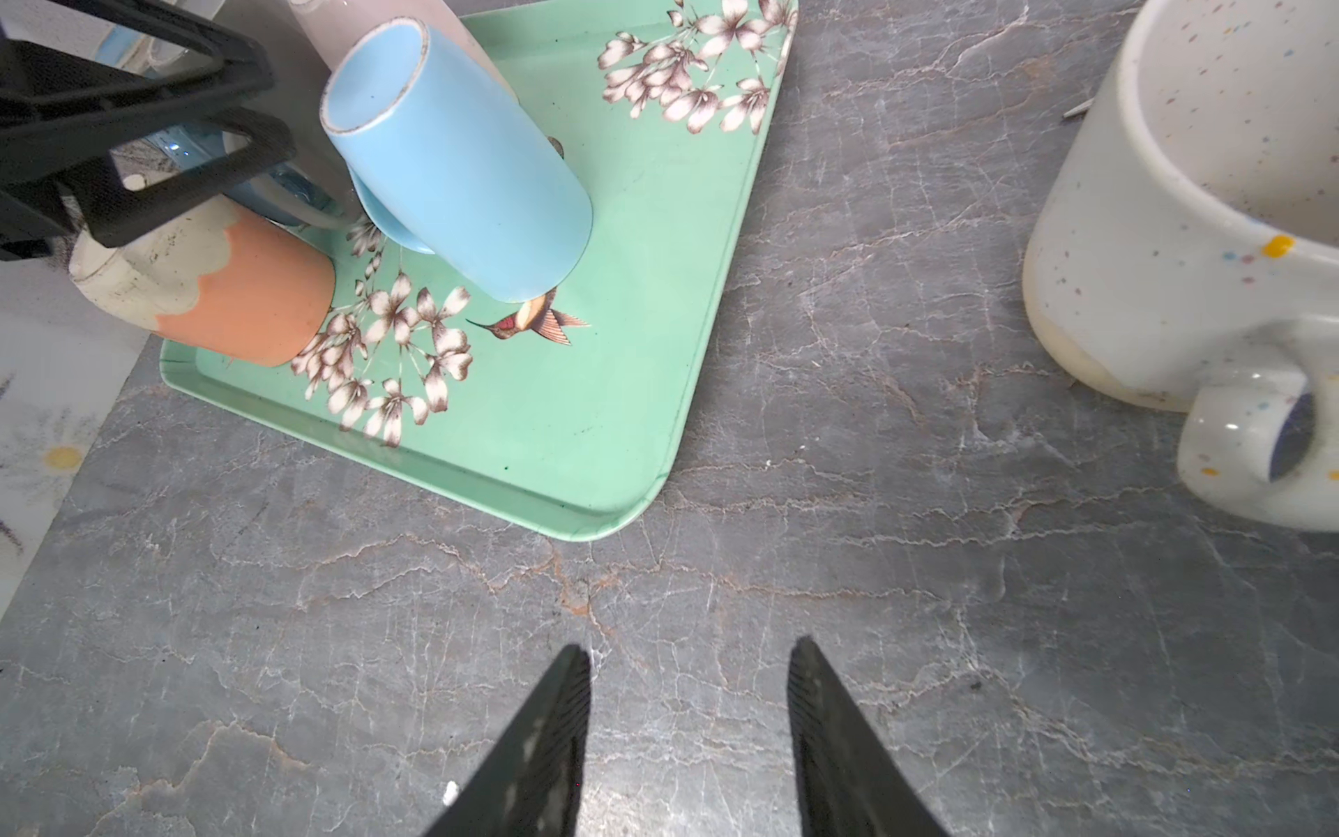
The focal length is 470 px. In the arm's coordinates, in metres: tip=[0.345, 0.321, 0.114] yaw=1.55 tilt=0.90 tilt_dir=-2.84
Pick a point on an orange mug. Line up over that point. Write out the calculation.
Orange mug: at (239, 297)
Where the gripper would land: (777, 635)
Error right in the image ≈ -0.302 m
Error up in the image ≈ 0.173 m
Image right, in the arm's axes = (cos(yaw), sin(yaw)) = (cos(1.55), sin(1.55)) = (0.021, 1.000)
Image up, in the arm's axes = (-sin(yaw), cos(yaw)) = (-1.000, 0.021)
Move = error right × image right + error up × image up = -0.302 × (0.021, 1.000) + 0.173 × (-1.000, 0.021) = (-0.179, -0.298) m
New position = tip + move = (0.345, 0.321) + (-0.179, -0.298) = (0.166, 0.023) m
Length of the move = √((-0.179)² + (-0.298)²) = 0.348 m
Lined up before moving (within 0.02 m)? 0.348 ≥ 0.02, so no
